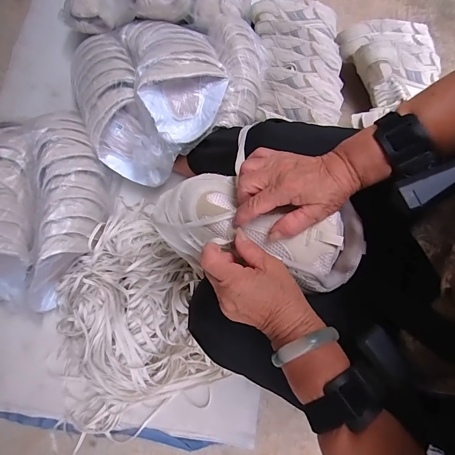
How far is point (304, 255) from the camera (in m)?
0.348
